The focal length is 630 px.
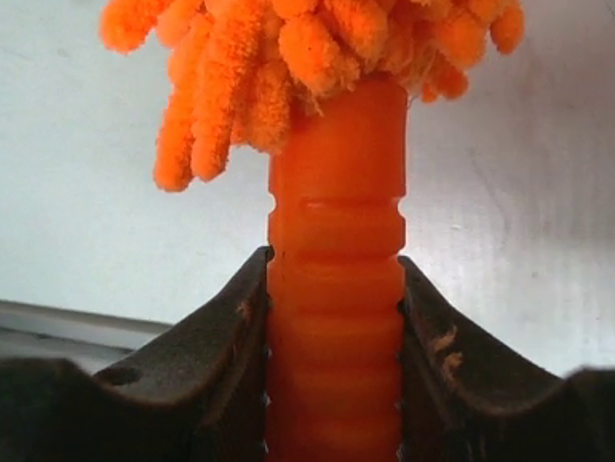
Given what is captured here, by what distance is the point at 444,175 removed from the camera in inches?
8.50

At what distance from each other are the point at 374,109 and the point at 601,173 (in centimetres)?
12.0

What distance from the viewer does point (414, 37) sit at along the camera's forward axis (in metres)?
0.102

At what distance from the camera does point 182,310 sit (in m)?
0.288

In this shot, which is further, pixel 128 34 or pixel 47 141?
pixel 47 141

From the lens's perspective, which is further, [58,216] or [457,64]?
[58,216]

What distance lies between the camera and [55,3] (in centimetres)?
28.0

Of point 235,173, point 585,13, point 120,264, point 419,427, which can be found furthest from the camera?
point 120,264

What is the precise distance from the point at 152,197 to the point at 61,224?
0.061 m

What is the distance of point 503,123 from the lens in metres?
0.202

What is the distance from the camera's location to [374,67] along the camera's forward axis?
0.101 metres

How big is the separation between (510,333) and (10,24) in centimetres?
25.8

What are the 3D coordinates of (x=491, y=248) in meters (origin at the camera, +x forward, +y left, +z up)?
(0.215, -0.063, -0.006)

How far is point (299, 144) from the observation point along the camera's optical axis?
10.5 centimetres

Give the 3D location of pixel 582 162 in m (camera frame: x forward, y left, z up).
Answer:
(0.194, -0.087, 0.022)

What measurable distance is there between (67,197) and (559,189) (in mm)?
221

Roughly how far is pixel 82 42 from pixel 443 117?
0.543 ft

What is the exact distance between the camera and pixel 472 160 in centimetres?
21.0

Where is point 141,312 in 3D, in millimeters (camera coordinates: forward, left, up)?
(300, 77, -37)

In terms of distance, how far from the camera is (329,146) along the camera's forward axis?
0.104m

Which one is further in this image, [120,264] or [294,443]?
[120,264]

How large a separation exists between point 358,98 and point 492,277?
0.437 ft

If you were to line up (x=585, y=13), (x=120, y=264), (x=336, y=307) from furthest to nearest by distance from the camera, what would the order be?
(x=120, y=264)
(x=585, y=13)
(x=336, y=307)
